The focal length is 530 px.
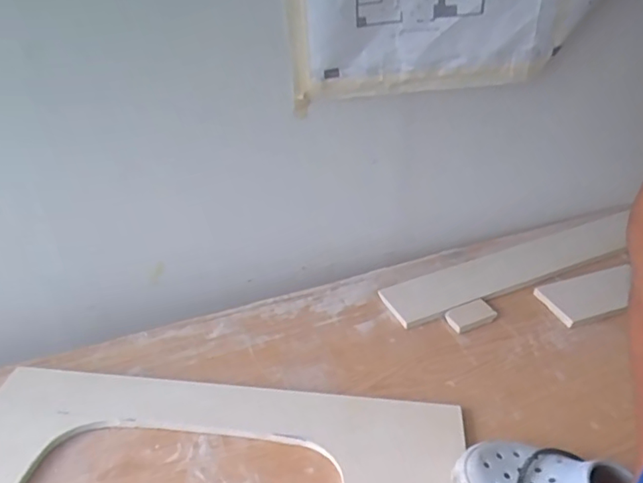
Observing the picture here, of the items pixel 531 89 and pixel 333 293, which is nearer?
pixel 333 293

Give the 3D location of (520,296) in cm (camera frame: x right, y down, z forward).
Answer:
(37.1, 10.2, 98.2)

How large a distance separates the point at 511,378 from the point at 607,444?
0.151 m

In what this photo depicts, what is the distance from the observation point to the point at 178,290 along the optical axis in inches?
42.41

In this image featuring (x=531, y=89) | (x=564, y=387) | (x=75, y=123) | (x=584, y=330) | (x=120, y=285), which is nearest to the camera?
(x=75, y=123)

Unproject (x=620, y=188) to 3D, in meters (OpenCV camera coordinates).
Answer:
(0.712, -0.127, 1.250)

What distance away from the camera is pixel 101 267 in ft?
3.127

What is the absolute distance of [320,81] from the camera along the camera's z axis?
36.32 inches

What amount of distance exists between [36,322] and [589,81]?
4.053ft

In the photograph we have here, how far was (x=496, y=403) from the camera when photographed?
77.0cm

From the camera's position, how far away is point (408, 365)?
83.8cm

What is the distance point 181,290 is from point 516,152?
0.790m

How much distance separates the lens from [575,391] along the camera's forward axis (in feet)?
2.590

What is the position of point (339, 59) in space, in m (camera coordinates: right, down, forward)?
(0.030, -0.316, 0.912)

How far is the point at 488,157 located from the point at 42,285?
923 mm

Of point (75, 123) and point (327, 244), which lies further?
point (327, 244)

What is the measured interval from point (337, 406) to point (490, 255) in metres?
0.512

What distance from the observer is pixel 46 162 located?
705 millimetres

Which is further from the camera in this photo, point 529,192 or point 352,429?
point 529,192

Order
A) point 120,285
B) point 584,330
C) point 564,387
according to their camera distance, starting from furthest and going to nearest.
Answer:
point 120,285, point 584,330, point 564,387

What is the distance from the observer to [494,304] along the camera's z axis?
0.963m

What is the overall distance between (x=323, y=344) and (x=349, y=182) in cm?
33.5

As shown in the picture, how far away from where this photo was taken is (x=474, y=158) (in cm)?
114.0
